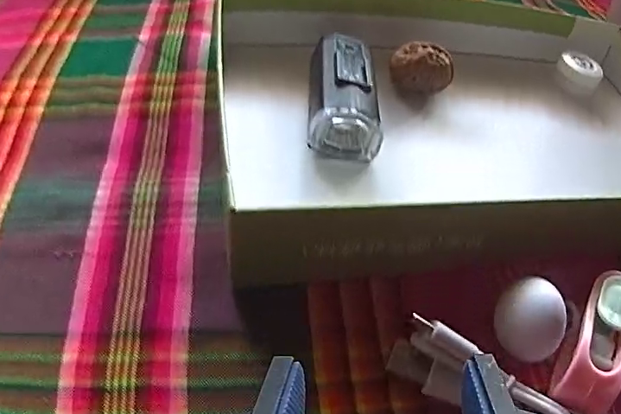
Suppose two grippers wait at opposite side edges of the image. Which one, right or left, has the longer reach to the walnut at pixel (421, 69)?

left

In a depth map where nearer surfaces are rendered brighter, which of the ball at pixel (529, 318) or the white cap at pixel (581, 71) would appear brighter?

the ball

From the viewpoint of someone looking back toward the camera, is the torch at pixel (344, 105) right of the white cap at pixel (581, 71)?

yes

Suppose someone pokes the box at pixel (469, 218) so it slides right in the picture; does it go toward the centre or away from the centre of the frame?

away from the centre

